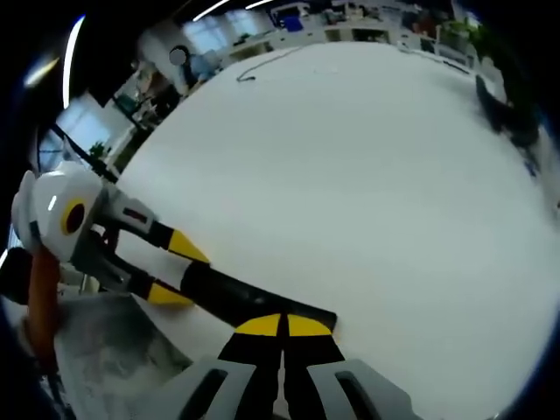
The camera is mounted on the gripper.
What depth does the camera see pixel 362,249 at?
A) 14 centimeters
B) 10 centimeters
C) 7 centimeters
A
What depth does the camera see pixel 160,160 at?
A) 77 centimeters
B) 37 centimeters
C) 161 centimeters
B
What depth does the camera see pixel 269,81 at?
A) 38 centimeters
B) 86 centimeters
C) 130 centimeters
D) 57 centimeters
A
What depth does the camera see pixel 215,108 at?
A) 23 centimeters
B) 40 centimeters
B
